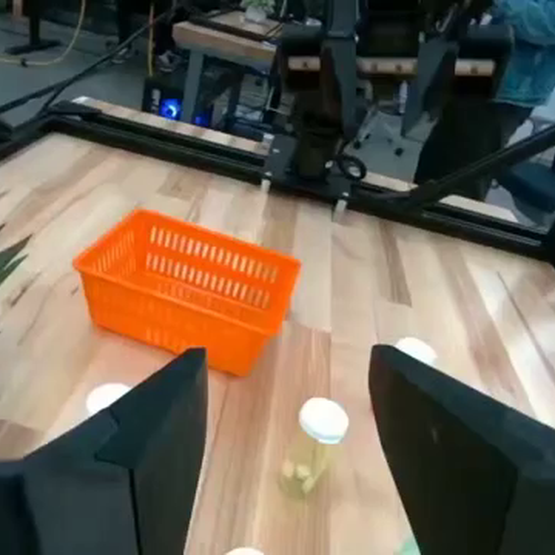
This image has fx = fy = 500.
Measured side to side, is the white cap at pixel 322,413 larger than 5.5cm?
Nope.
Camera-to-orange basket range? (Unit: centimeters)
44.6
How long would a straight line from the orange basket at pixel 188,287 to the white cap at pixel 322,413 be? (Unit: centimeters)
20.6
